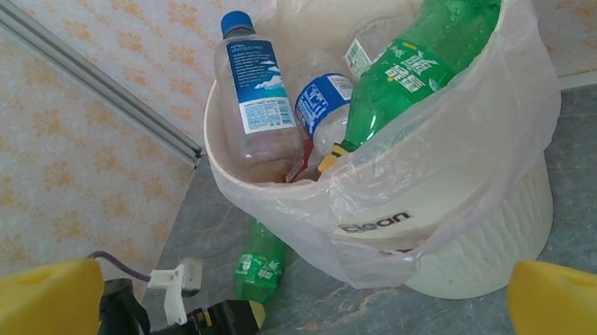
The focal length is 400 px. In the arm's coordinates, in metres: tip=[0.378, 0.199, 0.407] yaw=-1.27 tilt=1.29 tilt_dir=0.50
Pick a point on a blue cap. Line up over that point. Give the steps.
Blue cap: at (233, 20)
Going straight down, the gripper lands: below the picture
Offset right in the picture ≈ -0.118 m
Offset up in the picture ≈ 0.299 m
Picture right, in the arm's axes = (cos(yaw), sin(yaw)) = (cos(-1.27), sin(-1.27)) = (0.296, -0.955)
Picture up, in the arm's axes = (-sin(yaw), cos(yaw)) = (0.955, 0.296)
Move = offset right × picture right + offset up × picture up = -0.118 × (0.296, -0.955) + 0.299 × (0.955, 0.296) = (0.251, 0.201) m
New position = tip + move = (0.378, 0.199) + (0.251, 0.201) = (0.629, 0.400) m
Distance to move = √(0.251² + 0.201²) = 0.322 m
Lined up before moving (within 0.02 m)? 0.322 ≥ 0.02, so no
